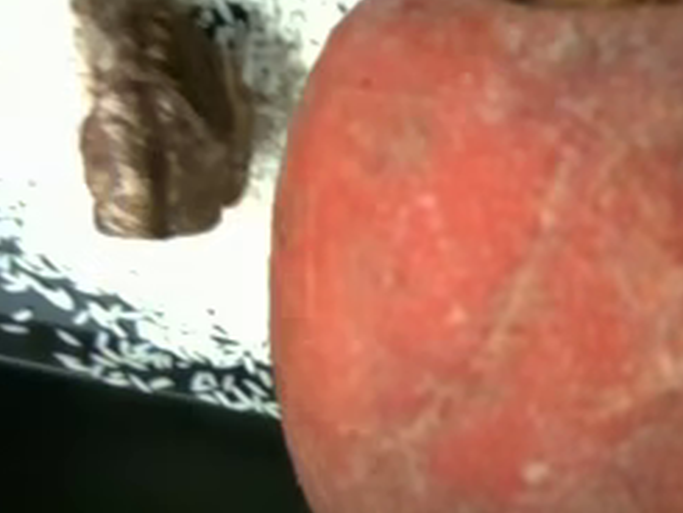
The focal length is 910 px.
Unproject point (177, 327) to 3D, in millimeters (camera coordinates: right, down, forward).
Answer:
(-40, 18, 244)

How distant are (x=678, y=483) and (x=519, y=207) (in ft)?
0.060

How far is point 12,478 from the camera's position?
0.251 metres

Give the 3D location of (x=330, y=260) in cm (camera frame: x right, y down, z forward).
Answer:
(0.0, 0.0, 5.5)

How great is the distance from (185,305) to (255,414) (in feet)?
0.131

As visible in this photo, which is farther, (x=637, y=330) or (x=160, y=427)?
(x=160, y=427)

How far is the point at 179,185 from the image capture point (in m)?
0.168

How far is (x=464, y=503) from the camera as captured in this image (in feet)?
0.169

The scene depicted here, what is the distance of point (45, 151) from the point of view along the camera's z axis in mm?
218

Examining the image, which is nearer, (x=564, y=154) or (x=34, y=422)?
(x=564, y=154)

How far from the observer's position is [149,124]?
0.163 meters

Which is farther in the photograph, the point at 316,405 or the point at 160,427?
the point at 160,427

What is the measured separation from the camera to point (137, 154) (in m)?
0.163

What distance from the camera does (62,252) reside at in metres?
0.238

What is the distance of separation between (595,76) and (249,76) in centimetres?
14.9

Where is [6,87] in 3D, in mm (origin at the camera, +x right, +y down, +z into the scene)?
(-67, -34, 210)

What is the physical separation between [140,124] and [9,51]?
55 mm

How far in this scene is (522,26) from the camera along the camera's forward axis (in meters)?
0.051

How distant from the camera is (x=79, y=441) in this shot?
25.8cm
